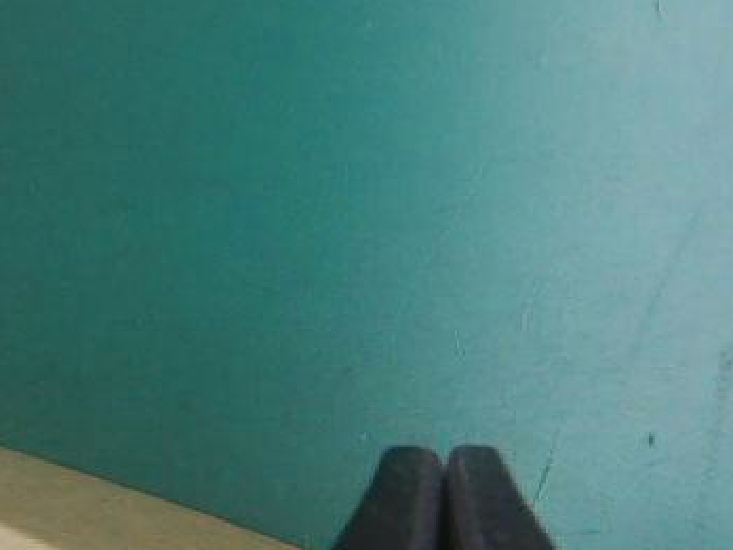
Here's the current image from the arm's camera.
### In this photo, does pixel 479,57 lie less than 100 cm from the point the shot was taken from?
Yes

### In this photo, does pixel 487,262 lie less than 60 cm from the point the shot was taken from?
Yes

### In this photo, does pixel 169,519 lie less than 54 cm from the point the shot was taken from?
Yes

### In this photo, does pixel 22,167 lie less than 59 cm from the point the shot was taken from?
Yes

### In this photo, does pixel 342,483 lie less than 90 cm from the point the shot was taken from?
Yes

### In this photo, does pixel 514,283 lie less than 22 cm from the point the shot was taken from?
No

### distance pixel 622,519 and pixel 479,57
Roughly 18.7 cm

